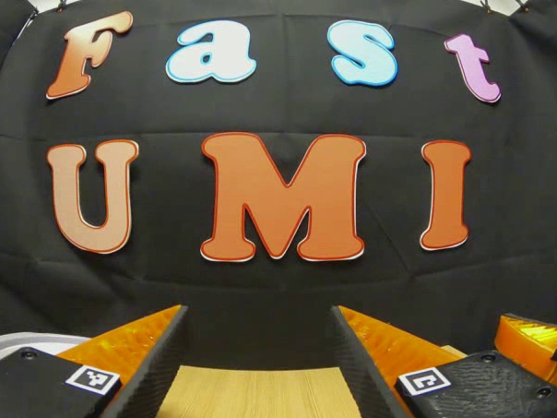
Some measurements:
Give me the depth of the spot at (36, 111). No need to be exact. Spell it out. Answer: Fifty-nine centimetres
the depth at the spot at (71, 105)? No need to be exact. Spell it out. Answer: Sixty centimetres
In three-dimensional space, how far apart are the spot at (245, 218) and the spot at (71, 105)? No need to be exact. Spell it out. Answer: Fifty-eight centimetres
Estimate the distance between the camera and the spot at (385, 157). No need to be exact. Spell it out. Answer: Sixty-three centimetres
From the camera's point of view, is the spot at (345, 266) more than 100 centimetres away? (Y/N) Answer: N
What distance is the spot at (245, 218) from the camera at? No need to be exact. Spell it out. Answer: Sixty-two centimetres
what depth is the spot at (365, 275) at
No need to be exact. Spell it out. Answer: Sixty-six centimetres
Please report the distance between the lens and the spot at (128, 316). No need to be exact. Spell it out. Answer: Sixty-four centimetres
